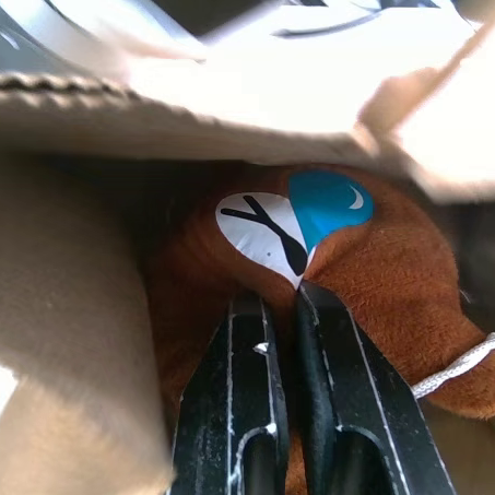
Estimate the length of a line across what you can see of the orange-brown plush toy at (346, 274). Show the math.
True size ≈ 7.4 cm
Endpoints: (150, 298), (454, 262)
Size in pixels = √((454 − 150)² + (298 − 262)²) = 306 px
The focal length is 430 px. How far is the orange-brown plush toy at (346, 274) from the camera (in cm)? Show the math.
Distance = focal length × true size / size in pixels = 430 × 7.4 / 306 = 10.4 cm
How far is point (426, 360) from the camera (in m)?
0.09
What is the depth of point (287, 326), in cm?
9.0
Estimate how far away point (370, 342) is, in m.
0.07
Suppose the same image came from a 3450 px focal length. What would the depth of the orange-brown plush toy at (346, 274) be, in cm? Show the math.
Distance = focal length × true size / size in pixels = 3450 × 7.4 / 306 = 83.4 cm
